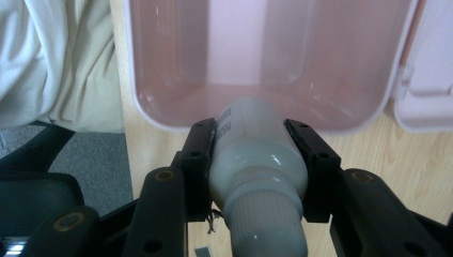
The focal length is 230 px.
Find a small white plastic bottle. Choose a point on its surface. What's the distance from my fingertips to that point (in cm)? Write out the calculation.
Where the fingertips would meet: pixel (244, 146), depth ≈ 11.2 cm
Small white plastic bottle: pixel (259, 179), depth ≈ 6.8 cm
Forward = object depth - fingertip depth = 6.8 - 11.2 = -4.4 cm
Right of the fingertips ≈ 0.1 cm
Down from the fingertips ≈ 0.6 cm
Total distance = √(forward² + right² + down²) = √((-4.4)² + 0.1² + 0.6²) = 4.4 cm
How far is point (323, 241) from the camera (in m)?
0.364
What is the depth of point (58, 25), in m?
0.248
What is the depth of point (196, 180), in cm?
7.8
